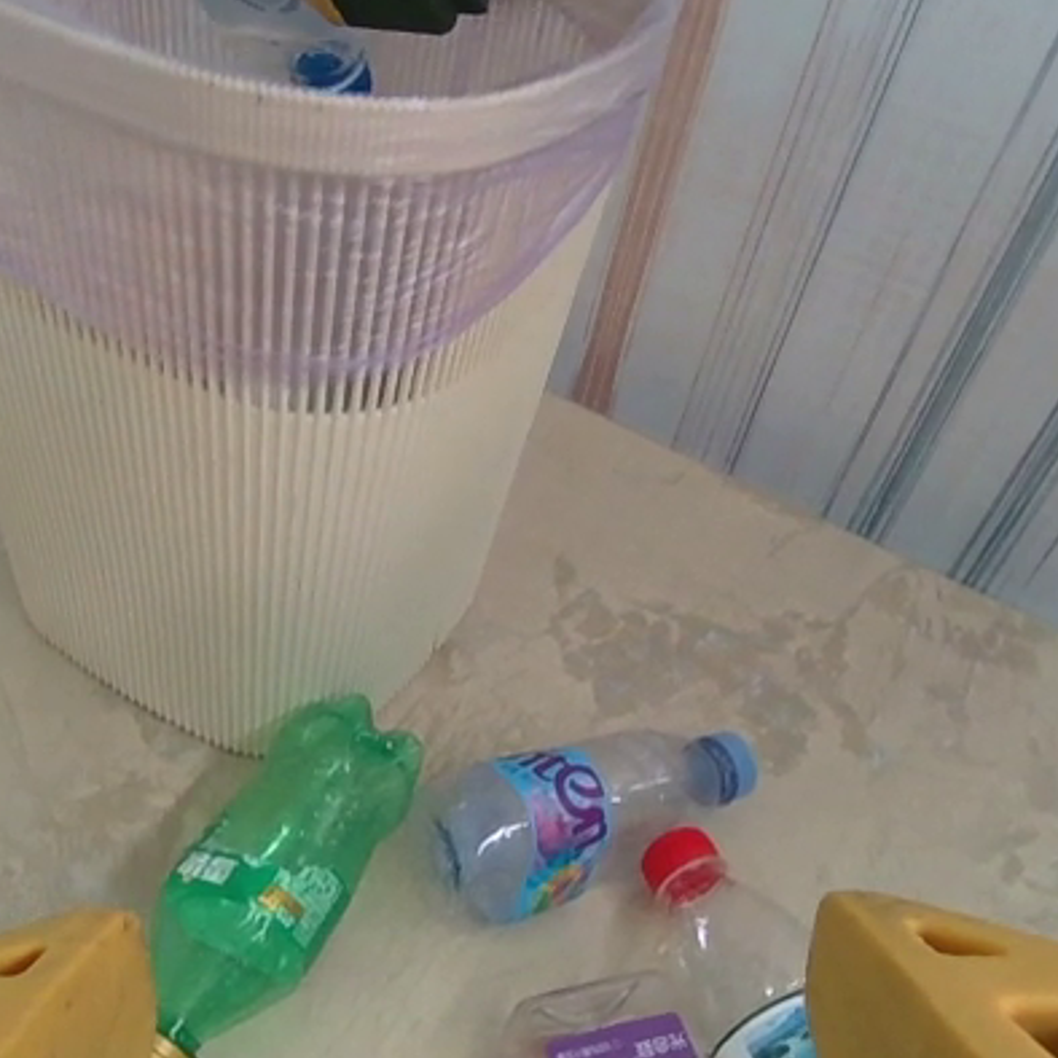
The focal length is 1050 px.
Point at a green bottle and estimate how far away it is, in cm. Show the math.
Location: (253, 898)
Edges: (186, 850), (321, 947)
Apparent span = sqrt((321 - 186)^2 + (947 - 850)^2) = 166 px
Physical span: about 6.0 cm
Distance = focal length * physical span / apparent span = 1050 * 6.0 / 166 = 38.0 cm
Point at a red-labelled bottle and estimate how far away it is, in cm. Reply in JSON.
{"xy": [737, 946], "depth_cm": 42.6}
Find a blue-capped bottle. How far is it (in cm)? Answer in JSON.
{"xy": [530, 825], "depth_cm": 39.3}
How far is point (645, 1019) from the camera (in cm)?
36.5
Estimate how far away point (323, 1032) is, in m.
0.387
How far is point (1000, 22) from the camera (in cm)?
55.4
